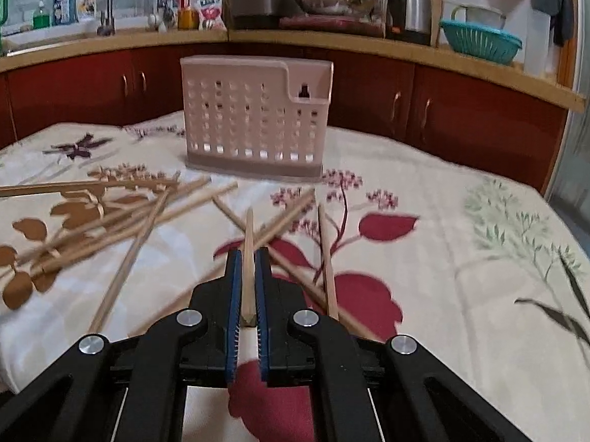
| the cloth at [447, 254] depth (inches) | 10 |
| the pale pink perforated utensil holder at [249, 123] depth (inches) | 15 |
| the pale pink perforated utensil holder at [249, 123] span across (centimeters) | 18 |
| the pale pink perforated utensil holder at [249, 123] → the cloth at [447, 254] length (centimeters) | 27 |
